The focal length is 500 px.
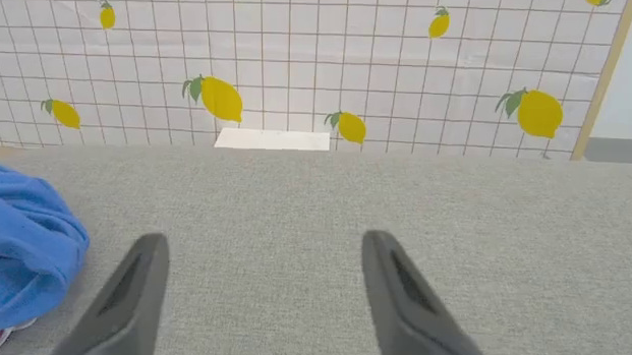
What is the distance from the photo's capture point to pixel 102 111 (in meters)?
0.992

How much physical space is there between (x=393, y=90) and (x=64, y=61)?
0.639 metres

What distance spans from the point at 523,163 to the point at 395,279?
15.84 inches

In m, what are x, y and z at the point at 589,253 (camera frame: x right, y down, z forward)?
(0.178, 0.050, 0.345)

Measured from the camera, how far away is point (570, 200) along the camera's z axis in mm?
405

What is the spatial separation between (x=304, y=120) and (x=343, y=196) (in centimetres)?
61.6

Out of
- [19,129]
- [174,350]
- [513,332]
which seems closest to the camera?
[174,350]

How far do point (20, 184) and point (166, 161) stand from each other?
151 mm

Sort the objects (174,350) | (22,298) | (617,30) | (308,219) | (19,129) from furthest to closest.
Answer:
(19,129) > (617,30) > (308,219) > (174,350) > (22,298)

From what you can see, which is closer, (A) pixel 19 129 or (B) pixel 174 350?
(B) pixel 174 350

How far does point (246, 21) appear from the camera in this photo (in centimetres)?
89.9

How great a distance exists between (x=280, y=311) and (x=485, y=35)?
76.3cm

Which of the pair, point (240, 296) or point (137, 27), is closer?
point (240, 296)

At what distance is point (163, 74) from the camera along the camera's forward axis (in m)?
0.951

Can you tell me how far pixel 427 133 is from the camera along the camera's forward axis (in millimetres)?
1000

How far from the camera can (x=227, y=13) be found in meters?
0.892

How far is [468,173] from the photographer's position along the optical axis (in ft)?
1.435

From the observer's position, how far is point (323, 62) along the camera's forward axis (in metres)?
0.934

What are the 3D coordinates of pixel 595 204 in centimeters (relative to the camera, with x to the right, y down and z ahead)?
(21.0, 2.1, 40.2)

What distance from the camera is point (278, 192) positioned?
0.395 meters

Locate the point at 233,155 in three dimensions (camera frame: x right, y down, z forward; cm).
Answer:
(-7.7, -2.2, 46.0)

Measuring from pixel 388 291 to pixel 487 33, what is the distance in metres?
0.895
